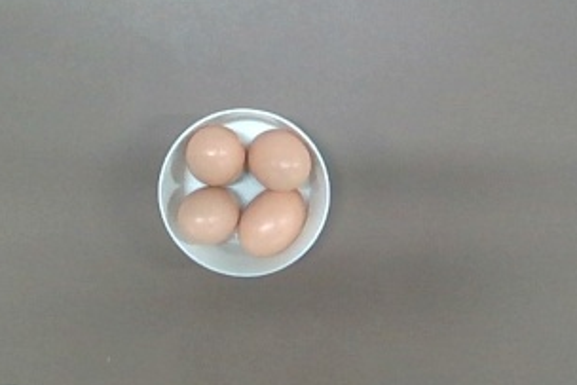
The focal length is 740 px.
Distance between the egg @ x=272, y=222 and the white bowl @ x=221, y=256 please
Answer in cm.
4.5 centimeters

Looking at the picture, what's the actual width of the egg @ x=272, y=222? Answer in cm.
4.4 centimeters

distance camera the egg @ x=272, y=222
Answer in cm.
51.3 centimeters

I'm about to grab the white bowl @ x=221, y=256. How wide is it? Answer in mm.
119 millimeters

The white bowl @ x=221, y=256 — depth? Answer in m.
0.521 meters

